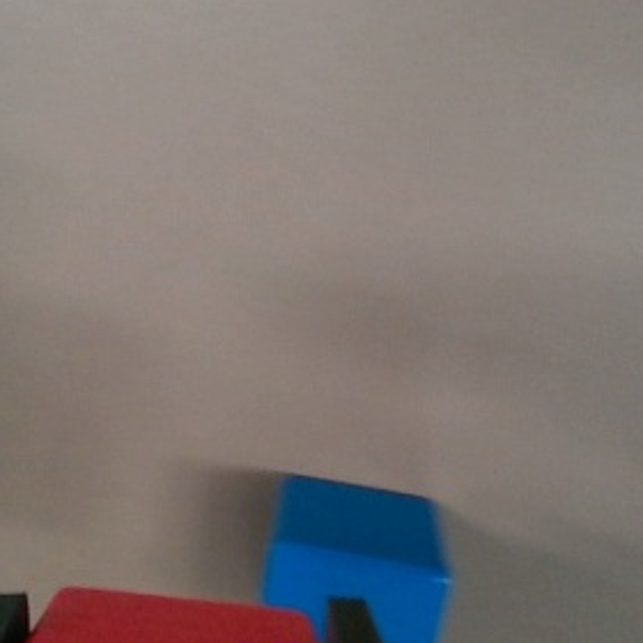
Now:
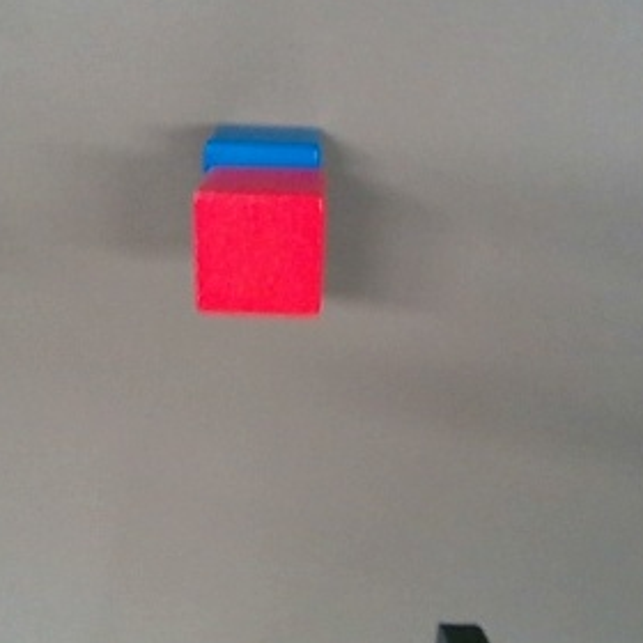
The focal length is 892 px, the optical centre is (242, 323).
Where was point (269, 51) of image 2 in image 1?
[380, 389]
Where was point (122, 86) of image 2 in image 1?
[159, 405]
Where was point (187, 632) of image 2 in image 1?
out of view
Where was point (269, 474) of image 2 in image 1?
out of view
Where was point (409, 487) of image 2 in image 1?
out of view
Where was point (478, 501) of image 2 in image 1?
out of view
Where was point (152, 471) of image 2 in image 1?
out of view
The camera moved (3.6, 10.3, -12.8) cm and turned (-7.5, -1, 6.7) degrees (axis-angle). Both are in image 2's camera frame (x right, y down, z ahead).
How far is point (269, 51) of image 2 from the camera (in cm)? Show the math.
Match in image 1: (380, 389)
Lens distortion: small
With the camera's turn undone = (380, 389) rotated by (7.5, 1, -6.7) degrees = (396, 255)
Parallax in y = 255 - 51 = 204 px
Pixels from centre = 255 - 323 = -68 px
Depth = (focal length * move down - pixels from centre * move ahead) / parallax = (892 * 10.3 - (-68) * (-12.8)) / 204 = (9187.6 - 870.4) / 204 = 8317.2 / 204 = 40.8 cm
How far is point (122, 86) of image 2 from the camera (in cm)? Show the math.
Match in image 1: (159, 405)
Lens distortion: small
With the camera's turn undone = (159, 405) rotated by (7.5, 1, -6.7) degrees = (178, 296)
Parallax in y = 296 - 86 = 210 px
Pixels from centre = 296 - 323 = -27 px
Depth = (focal length * move down - pixels from centre * move ahead) / parallax = (892 * 10.3 - (-27) * (-12.8)) / 210 = (9187.6 - 345.6) / 210 = 8842 / 210 = 42.1 cm
